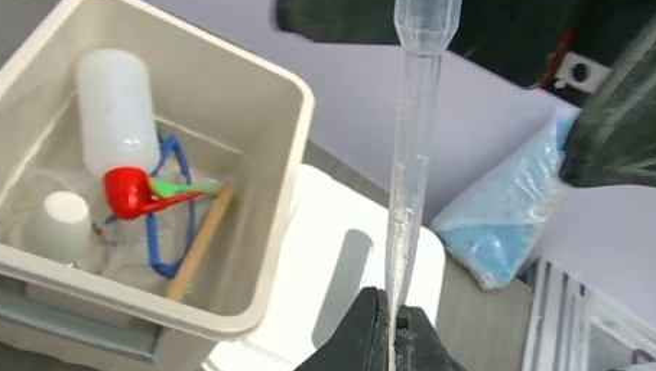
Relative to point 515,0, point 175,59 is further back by 40.3 centimeters.
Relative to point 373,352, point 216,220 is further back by 49.1 centimeters.
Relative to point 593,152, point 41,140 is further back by 45.4 centimeters.
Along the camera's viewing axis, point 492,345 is 68.2 centimeters out.
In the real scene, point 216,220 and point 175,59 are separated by 14.9 centimeters, point to point.
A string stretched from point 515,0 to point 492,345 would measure 56.1 centimeters.
